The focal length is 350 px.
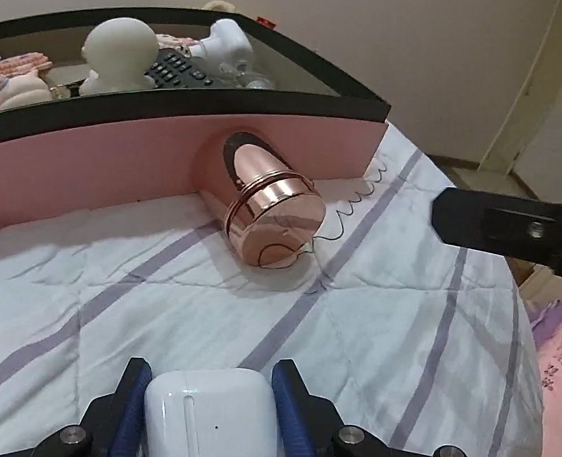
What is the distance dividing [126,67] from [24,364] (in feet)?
0.587

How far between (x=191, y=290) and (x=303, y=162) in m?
0.111

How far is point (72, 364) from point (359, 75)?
1.707m

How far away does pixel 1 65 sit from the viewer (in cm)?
19.2

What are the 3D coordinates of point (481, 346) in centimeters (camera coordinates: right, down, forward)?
(12.0, 6.1, 17.1)

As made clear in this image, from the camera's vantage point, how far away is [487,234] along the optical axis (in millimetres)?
100

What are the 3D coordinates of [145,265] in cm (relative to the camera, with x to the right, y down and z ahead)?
(-5.7, 1.5, 14.0)

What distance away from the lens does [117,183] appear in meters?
0.152

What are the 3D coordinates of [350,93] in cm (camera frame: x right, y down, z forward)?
(5.5, -10.1, 24.5)

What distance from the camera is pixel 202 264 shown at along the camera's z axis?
151 millimetres

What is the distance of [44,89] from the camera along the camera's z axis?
16.1 centimetres

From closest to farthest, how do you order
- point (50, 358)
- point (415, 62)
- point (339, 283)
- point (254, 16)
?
point (50, 358) < point (339, 283) < point (254, 16) < point (415, 62)

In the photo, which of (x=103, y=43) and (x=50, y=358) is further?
(x=103, y=43)

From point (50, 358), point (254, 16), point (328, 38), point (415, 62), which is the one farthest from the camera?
point (415, 62)

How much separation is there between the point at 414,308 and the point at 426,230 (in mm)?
78

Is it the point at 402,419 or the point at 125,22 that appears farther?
the point at 125,22

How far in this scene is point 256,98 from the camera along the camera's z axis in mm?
165

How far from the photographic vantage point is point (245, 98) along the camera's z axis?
162 millimetres

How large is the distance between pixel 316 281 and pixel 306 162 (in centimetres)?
8.1

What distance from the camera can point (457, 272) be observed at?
21.2cm

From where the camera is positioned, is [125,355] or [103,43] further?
[103,43]

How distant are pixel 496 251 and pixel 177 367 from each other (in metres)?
0.116

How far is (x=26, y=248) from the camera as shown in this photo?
123 millimetres
